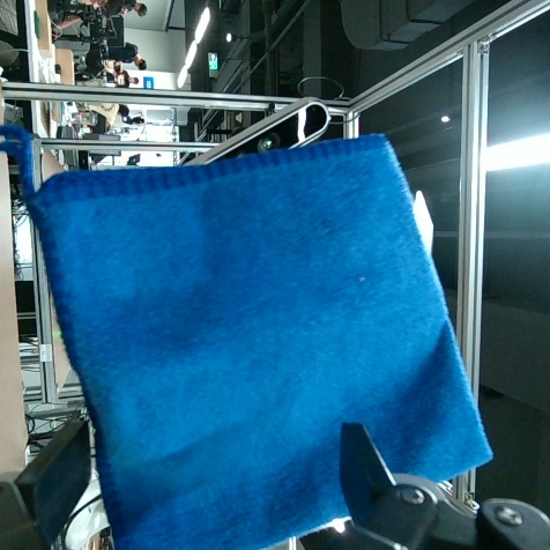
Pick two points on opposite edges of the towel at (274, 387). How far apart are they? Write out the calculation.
Real size ≈ 14.0 cm
Edges: (217, 163), (311, 529)
Size in the image = sqrt((311 - 217)^2 + (529 - 163)^2) = 378 px
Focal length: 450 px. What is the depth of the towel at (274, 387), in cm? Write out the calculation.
Depth = focal length * real size / size in the image = 450 * 14.0 / 378 = 16.7 cm
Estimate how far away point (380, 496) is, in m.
0.113
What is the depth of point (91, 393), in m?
0.144
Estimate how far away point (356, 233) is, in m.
0.179
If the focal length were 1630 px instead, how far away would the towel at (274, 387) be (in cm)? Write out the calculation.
Depth = focal length * real size / size in the image = 1630 * 14.0 / 378 = 60.4 cm
